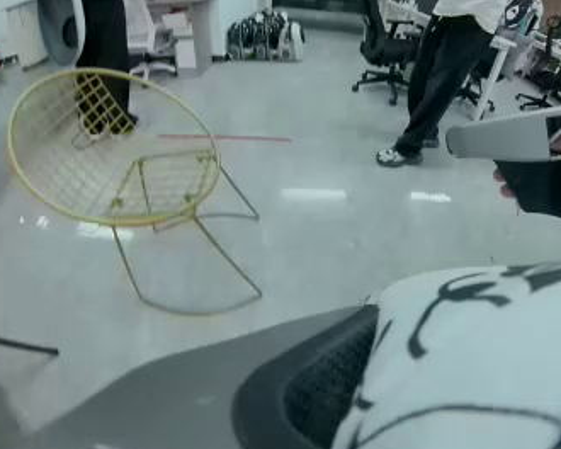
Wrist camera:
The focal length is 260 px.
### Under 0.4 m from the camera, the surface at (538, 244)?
nope

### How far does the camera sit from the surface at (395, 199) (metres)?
1.137 m

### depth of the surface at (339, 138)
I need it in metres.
1.488 m

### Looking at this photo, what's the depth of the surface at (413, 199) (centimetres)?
112.4 cm

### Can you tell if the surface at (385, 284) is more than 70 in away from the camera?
nope

